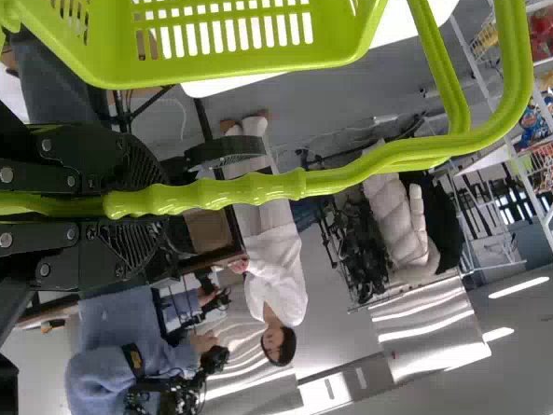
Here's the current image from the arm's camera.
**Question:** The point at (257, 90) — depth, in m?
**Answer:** 2.24 metres

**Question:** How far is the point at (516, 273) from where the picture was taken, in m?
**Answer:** 8.12 metres

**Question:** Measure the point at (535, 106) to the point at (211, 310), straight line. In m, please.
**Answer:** 1.46 metres

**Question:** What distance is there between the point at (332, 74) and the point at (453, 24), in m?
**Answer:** 0.81 metres

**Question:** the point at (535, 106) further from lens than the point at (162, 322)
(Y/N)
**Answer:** Y

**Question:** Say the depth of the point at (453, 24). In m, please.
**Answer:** 1.64 metres

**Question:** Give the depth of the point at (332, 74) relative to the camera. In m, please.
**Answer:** 2.32 metres

